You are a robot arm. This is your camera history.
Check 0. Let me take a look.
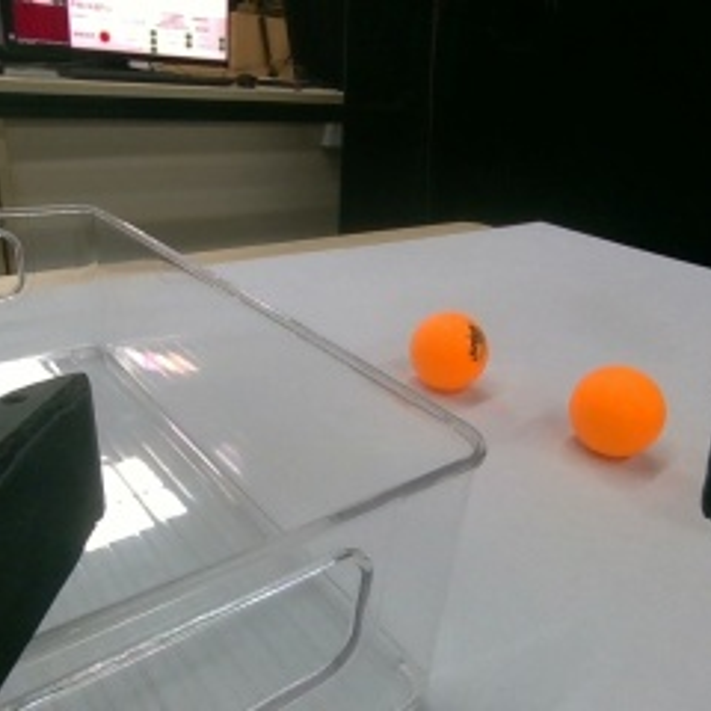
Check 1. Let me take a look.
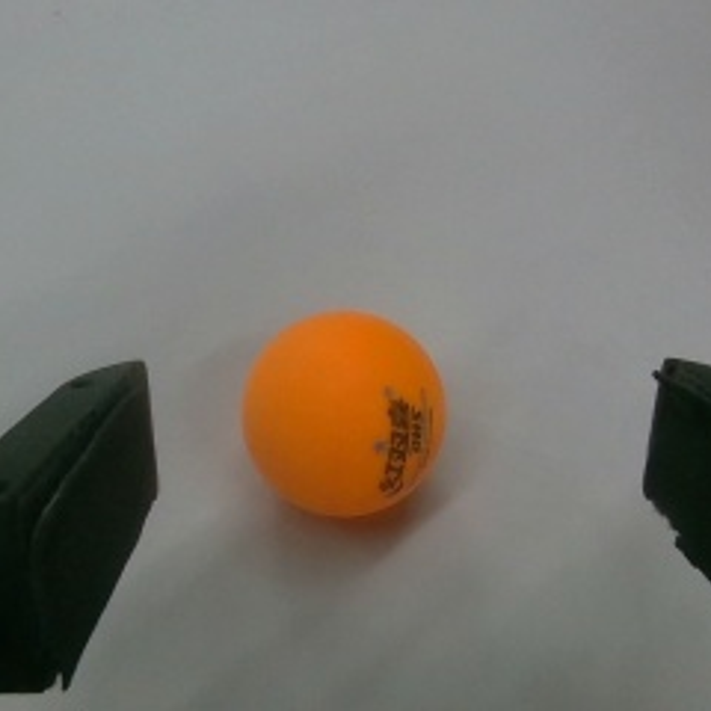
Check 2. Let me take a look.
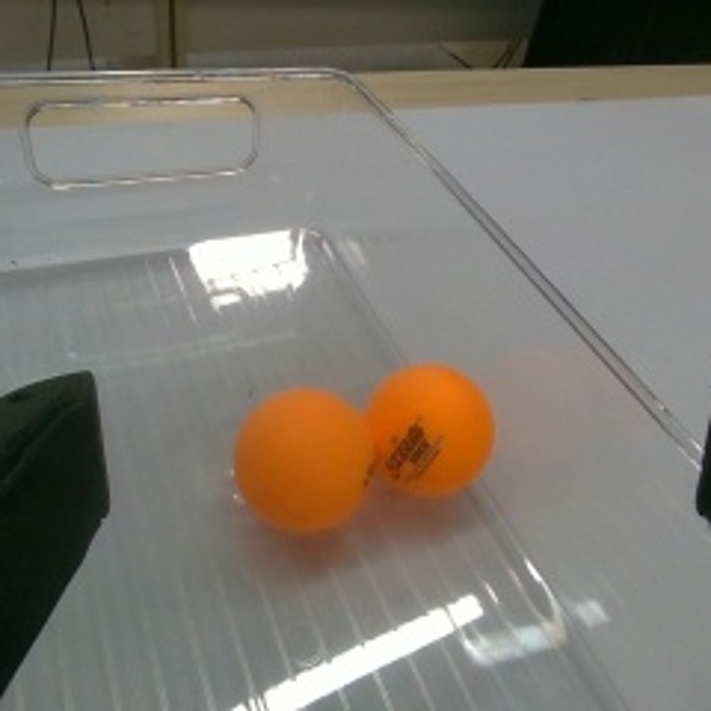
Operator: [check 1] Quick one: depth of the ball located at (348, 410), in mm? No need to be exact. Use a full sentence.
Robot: The range from the camera to the ball located at (348, 410) is 110 mm.
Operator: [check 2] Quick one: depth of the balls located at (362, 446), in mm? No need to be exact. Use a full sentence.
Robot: The balls located at (362, 446) has a depth from the camera of 178 mm.
